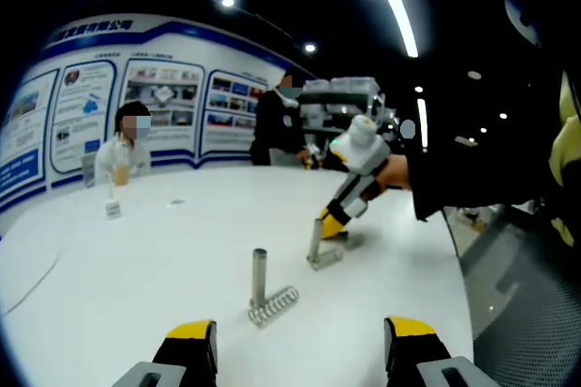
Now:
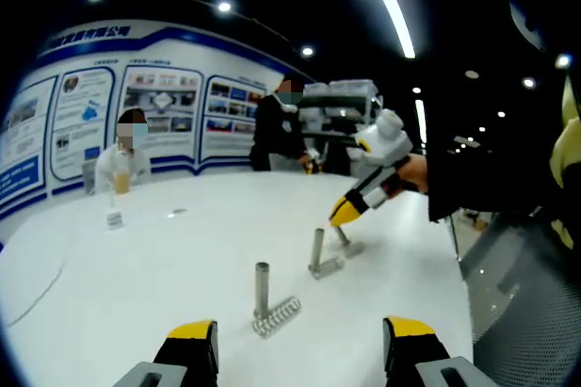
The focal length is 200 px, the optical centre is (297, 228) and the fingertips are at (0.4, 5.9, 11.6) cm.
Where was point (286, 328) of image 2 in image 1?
[283, 318]
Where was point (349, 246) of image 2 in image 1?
[348, 238]
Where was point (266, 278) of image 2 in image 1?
[264, 265]
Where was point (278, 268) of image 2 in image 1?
[276, 256]
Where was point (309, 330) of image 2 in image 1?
[307, 322]
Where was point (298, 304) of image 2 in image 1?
[296, 294]
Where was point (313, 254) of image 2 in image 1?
[311, 245]
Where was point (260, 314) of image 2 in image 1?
[256, 303]
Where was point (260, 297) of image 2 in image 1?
[256, 285]
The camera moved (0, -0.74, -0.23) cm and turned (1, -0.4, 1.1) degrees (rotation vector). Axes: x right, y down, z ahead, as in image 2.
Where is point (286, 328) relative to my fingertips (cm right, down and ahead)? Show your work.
Same point in image 1: (283, 318)
Lens distortion: small
Without the rotation = (283, 318) rotated by (-1, 0.4, -1.1) degrees = (286, 322)
Shift in y = 322 - 328 = -6 px, too small to triangulate
Depth ≈ 16.9 cm
Right of the camera ≈ -1.0 cm
Down from the camera ≈ 9.3 cm
From the fingertips = (right, down, depth) - fingertips = (-1.0, 9.3, 16.9) - (0.4, 5.9, 11.6) = (-1.4, 3.4, 5.3) cm
Is that point where the fingertips would close? no
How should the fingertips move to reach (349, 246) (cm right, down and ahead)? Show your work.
Same point in image 1: (348, 238)
Lens distortion: small
Without the rotation = (348, 238) rotated by (-1, 0.4, -1.1) degrees = (350, 241)
Shift in y = 241 - 246 = -5 px, too small to triangulate
Depth ≈ 34.7 cm
Right of the camera ≈ 9.4 cm
Down from the camera ≈ 3.2 cm
From the fingertips = (right, down, depth) - fingertips = (9.4, 3.2, 34.7) - (0.4, 5.9, 11.6) = (9.0, -2.7, 23.1) cm
Is that point where the fingertips would close? no
